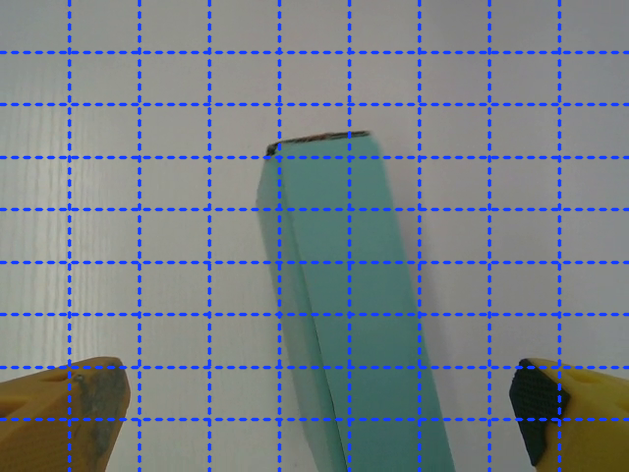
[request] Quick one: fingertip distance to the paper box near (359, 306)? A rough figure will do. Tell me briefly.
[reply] 0.04 metres away.
